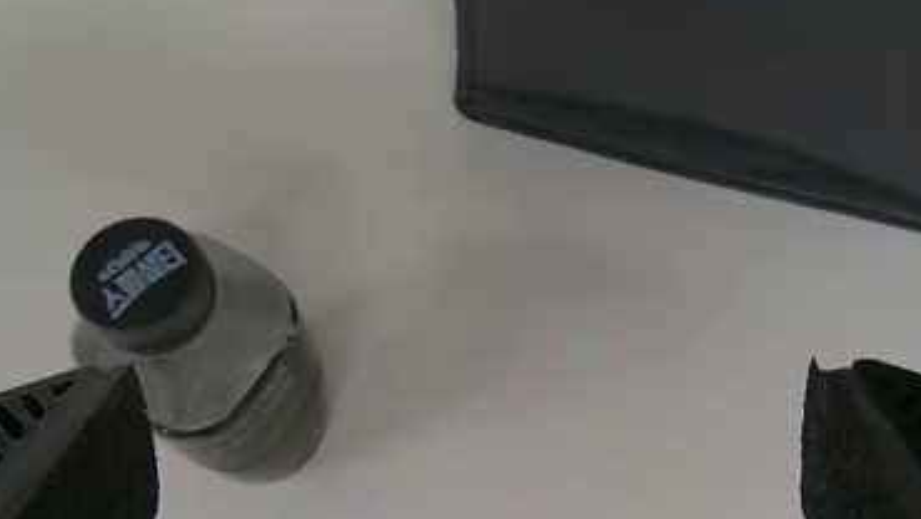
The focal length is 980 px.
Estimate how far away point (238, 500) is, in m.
0.430
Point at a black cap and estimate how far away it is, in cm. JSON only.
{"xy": [143, 278], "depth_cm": 29.0}
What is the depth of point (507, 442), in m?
0.444
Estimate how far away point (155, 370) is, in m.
0.305
